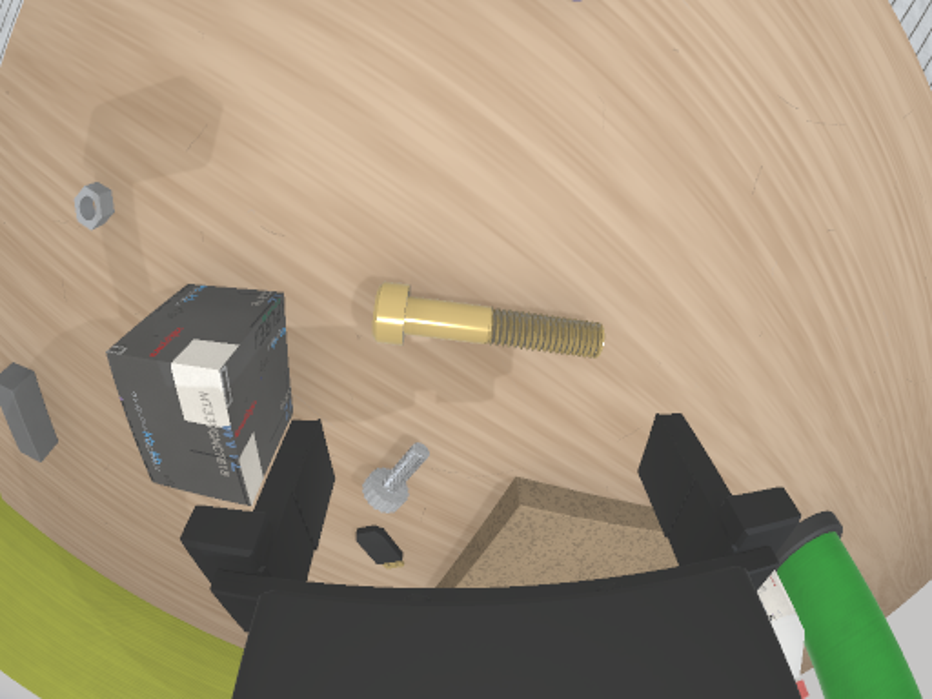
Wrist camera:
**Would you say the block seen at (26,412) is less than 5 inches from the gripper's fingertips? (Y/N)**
N

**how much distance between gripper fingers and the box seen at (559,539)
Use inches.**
5.9 inches

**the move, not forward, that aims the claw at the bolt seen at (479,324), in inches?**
Left: 0.0 inches and up: 0.3 inches

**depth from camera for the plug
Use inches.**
10.3 inches

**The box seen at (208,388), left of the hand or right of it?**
Left

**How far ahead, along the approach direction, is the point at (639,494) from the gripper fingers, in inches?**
3.2 inches

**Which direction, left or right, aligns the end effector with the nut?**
Left

